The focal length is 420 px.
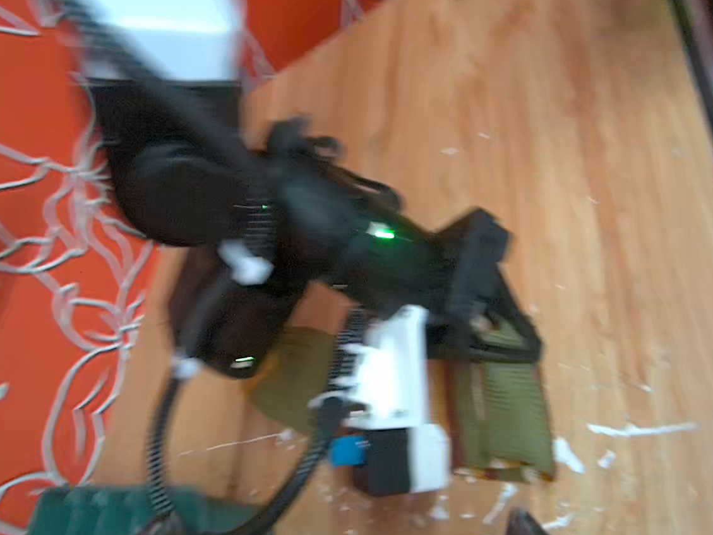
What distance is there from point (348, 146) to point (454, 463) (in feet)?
1.169

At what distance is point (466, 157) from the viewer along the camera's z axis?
40.6cm

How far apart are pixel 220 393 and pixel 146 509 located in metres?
0.137

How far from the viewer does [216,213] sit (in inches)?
6.98

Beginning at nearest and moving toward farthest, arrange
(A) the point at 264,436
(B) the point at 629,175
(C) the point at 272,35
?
(B) the point at 629,175
(A) the point at 264,436
(C) the point at 272,35

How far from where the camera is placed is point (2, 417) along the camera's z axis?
52.0 cm

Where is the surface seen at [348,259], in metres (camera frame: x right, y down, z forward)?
(-0.005, -0.004, 0.225)

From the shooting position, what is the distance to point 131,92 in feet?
0.492

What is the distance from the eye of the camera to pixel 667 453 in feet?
0.771

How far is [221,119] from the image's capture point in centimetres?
16.9

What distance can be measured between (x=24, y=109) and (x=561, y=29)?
707 mm

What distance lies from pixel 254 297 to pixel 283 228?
4.0 cm

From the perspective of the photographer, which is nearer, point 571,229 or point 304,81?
point 571,229

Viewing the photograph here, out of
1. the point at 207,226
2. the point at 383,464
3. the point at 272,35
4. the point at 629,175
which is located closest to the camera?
the point at 207,226

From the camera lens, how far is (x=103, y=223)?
677 millimetres

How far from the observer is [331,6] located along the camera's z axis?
70.4 centimetres

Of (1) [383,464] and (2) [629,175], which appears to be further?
(2) [629,175]

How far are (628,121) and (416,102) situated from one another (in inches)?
8.41

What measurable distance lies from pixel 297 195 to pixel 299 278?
4.6cm

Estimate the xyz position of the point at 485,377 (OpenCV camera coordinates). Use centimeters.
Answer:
(8.8, 7.1, 29.3)

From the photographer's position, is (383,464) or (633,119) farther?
(633,119)

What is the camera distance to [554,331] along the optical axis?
29.5 cm

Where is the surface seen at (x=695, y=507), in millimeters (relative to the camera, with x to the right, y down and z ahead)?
(172, 115, 220)
